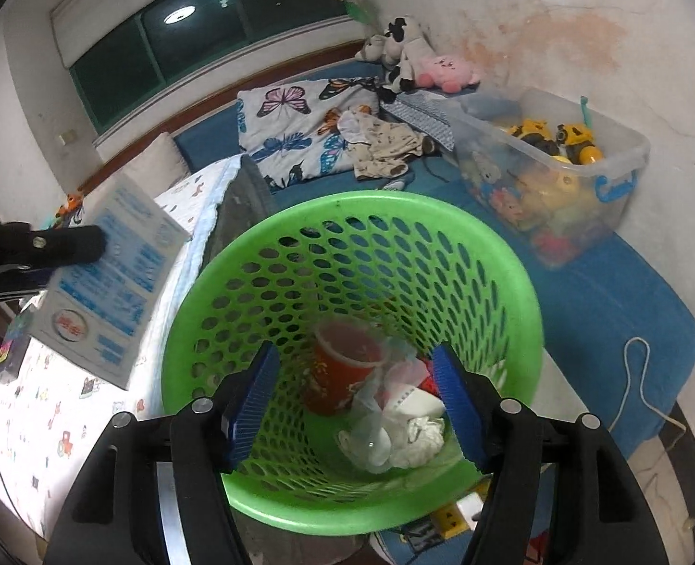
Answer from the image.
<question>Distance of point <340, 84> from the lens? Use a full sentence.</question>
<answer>The distance between the camera and point <340, 84> comes out to 100.9 cm.</answer>
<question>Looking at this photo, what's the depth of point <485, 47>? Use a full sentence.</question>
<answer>The picture puts point <485, 47> at a depth of 63.9 cm.</answer>
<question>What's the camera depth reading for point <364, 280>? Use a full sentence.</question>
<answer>Point <364, 280> lies at roughly 33.6 cm from the camera.</answer>
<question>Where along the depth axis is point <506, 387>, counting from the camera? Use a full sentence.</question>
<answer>Relative to the camera, point <506, 387> sits at a depth of 14.0 cm.</answer>
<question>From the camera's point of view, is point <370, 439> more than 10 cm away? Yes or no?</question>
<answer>Yes.</answer>
